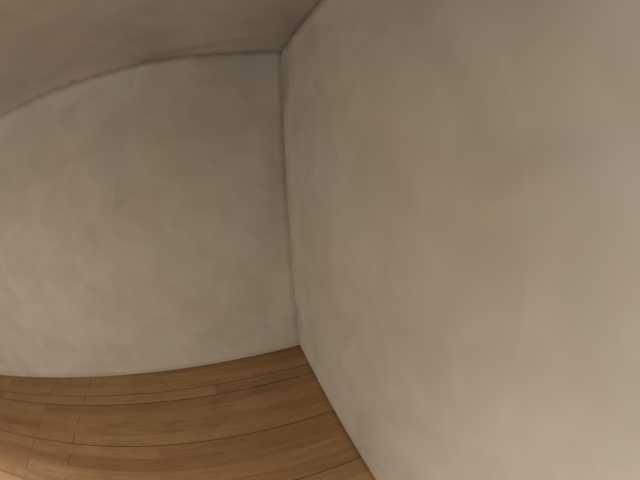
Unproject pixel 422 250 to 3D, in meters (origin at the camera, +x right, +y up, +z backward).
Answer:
(0.317, -0.032, -0.778)

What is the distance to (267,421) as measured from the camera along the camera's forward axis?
187.3 centimetres

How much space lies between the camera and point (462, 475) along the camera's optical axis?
59.3cm

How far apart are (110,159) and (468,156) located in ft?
7.64

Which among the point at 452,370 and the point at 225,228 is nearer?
the point at 452,370

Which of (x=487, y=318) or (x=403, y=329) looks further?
(x=403, y=329)

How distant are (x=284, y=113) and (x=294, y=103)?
0.989ft

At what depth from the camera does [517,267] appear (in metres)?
0.47

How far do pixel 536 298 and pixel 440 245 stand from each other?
0.32 m

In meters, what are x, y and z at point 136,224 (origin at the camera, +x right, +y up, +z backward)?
(-1.524, 0.129, -1.836)

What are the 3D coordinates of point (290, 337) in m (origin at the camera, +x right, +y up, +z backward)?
(-0.323, -1.069, -2.761)

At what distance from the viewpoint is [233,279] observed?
231.6 centimetres

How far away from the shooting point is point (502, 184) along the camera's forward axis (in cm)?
47.6

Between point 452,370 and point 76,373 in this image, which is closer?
point 452,370

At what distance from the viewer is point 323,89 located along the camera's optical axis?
4.042 feet

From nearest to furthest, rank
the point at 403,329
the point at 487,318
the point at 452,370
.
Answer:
1. the point at 487,318
2. the point at 452,370
3. the point at 403,329

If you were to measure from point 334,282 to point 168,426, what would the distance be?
6.616 feet

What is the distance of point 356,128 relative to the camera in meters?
1.02

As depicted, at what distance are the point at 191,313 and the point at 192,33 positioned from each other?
2.32 metres

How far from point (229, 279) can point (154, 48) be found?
2.02 meters

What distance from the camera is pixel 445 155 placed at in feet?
2.04

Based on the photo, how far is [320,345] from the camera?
203.9 cm

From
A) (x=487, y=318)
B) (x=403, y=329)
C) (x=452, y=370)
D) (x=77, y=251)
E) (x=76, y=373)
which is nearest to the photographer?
(x=487, y=318)
